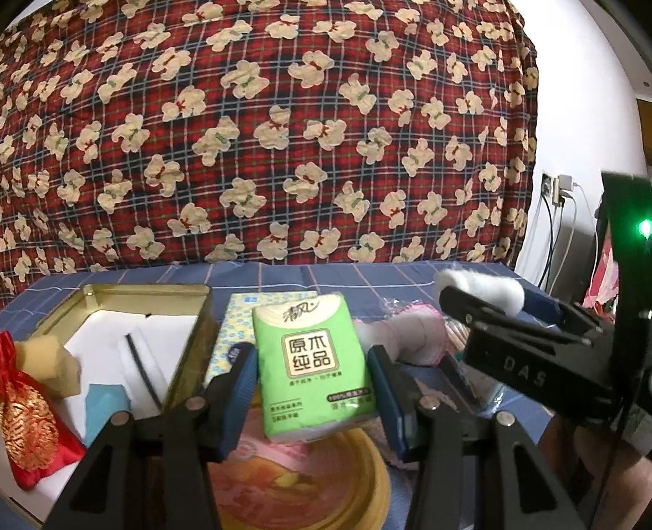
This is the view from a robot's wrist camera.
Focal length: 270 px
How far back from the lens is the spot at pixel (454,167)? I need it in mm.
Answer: Roughly 509 mm from the viewpoint.
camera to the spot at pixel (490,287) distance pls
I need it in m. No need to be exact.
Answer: I'd say 0.16 m.
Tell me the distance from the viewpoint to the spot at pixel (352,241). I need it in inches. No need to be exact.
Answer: About 21 in.
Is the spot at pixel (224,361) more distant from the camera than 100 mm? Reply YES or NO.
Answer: YES
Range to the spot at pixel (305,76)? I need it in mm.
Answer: It's about 363 mm away.
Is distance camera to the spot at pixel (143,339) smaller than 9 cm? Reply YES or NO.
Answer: NO
